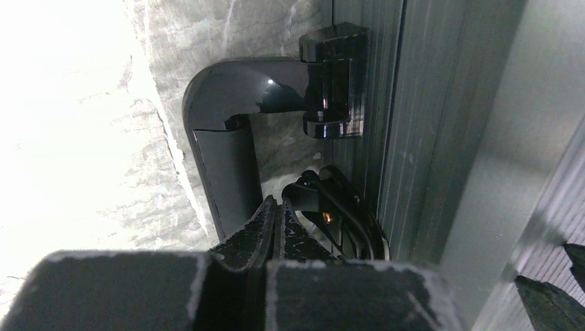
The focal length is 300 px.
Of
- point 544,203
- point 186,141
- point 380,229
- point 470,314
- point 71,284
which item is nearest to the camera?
point 71,284

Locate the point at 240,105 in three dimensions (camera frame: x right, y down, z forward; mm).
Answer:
(-18, -22, 107)

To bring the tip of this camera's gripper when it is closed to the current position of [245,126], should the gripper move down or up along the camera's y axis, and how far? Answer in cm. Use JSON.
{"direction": "up", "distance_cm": 3.3}

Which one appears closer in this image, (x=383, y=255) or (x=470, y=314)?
(x=470, y=314)

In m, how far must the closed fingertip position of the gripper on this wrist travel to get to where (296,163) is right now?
0.025

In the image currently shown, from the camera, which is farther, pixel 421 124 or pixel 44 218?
pixel 44 218

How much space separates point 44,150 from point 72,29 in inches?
1.91

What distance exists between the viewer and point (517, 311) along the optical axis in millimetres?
98

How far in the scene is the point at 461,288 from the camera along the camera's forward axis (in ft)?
0.283

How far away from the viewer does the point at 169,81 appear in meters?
0.118

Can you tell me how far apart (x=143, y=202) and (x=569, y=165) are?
0.153 m

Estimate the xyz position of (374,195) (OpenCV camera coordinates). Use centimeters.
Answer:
(3.1, 1.0, 11.0)

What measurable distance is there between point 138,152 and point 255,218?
0.201 ft

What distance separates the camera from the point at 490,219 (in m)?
0.071

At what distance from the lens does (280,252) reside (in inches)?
3.15

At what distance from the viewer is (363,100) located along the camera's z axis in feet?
0.325

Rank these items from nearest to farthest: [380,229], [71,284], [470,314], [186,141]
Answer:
[71,284]
[470,314]
[380,229]
[186,141]

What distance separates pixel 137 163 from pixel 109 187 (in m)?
0.017

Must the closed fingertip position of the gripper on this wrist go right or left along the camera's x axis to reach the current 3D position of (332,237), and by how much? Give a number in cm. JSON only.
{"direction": "right", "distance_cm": 2.5}

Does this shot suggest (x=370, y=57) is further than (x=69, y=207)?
No

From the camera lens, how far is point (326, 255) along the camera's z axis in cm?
7.9

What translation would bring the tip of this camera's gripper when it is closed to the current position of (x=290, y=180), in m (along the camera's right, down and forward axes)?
(0.006, -0.010, 0.017)

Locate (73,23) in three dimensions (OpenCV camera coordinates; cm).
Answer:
(-7.3, -4.8, 9.8)

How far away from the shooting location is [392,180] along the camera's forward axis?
0.097 meters

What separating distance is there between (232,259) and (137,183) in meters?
0.085

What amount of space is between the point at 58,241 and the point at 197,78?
10.4 cm

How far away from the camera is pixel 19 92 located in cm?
10.3
